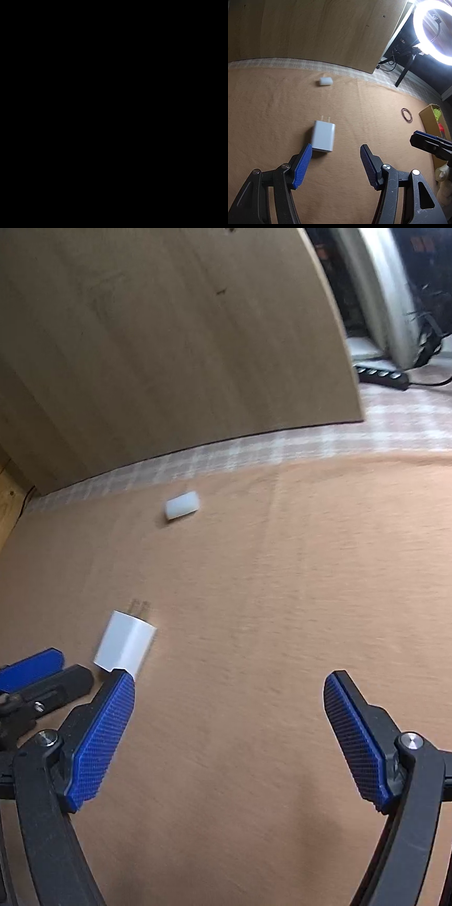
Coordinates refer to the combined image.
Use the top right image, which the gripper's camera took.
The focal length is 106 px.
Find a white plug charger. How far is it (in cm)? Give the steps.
Position in the image: (324, 136)
Endpoints: (321, 151), (325, 121)
Size in the image = √((325 - 321)² + (151 - 121)²) = 30 px
True size ≈ 4.8 cm
Depth = focal length × true size / size in the image = 106 × 4.8 / 30 = 17.0 cm
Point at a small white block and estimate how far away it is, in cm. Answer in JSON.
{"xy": [326, 80], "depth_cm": 23.5}
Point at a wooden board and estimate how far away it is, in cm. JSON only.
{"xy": [304, 31], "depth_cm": 20.3}
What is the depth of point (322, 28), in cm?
20.5
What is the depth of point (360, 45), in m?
0.25
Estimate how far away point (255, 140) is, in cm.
14.4
